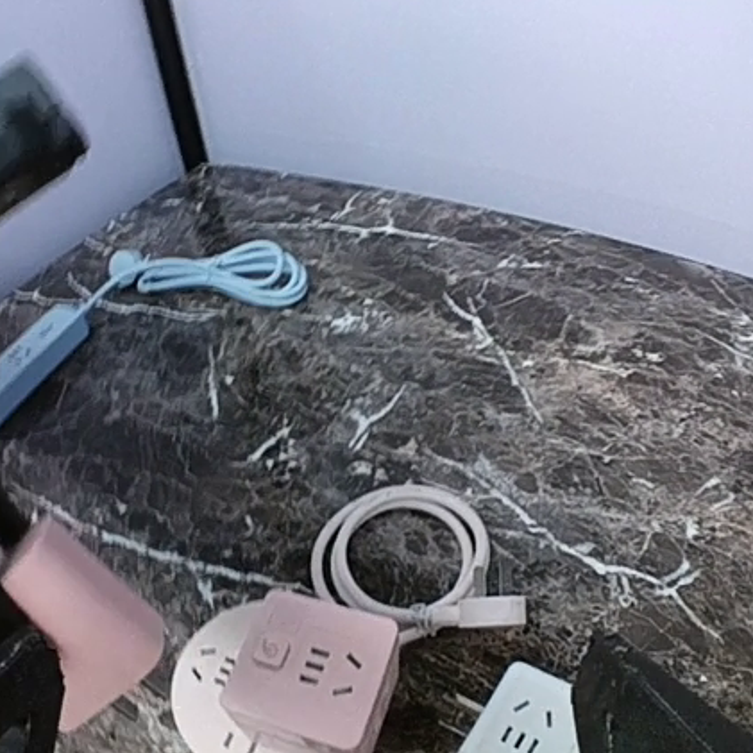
On the horizontal axis of the image, the gripper is positioned relative to the white adapter seen at [519, 748] on the left.
Since the pink cube adapter seen at [312, 680] won't move, the white adapter seen at [519, 748] must go to the left in the image to meet it.
